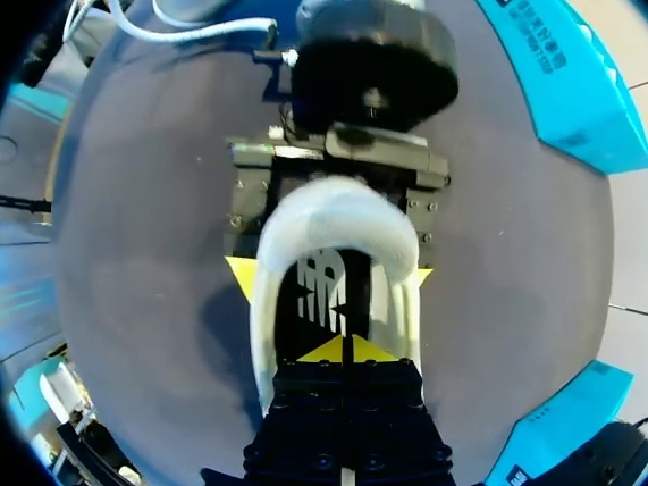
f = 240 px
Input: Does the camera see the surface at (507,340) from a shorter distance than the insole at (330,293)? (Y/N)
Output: N
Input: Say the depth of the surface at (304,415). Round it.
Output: Roughly 6 cm.
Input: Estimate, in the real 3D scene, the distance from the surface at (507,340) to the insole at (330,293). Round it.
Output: That's roughly 21 cm.
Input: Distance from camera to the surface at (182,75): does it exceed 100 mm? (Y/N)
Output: Y
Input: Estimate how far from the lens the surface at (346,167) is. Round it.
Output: 13 cm from the camera.
